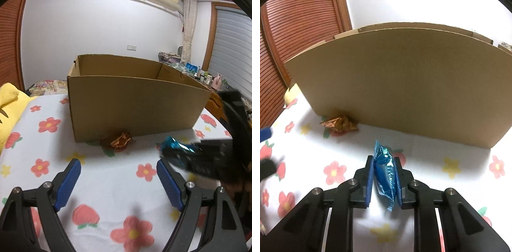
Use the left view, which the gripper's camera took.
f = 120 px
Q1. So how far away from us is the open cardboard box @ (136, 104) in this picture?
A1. around 18.6 centimetres

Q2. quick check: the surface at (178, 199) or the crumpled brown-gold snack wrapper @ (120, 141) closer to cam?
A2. the surface at (178, 199)

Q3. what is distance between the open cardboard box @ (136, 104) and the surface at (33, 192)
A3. around 17.4 centimetres

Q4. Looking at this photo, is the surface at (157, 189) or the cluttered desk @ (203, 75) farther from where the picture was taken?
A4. the cluttered desk @ (203, 75)

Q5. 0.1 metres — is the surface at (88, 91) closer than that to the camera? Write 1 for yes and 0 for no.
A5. 0

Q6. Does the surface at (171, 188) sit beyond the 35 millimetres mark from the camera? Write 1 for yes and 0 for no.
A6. 1

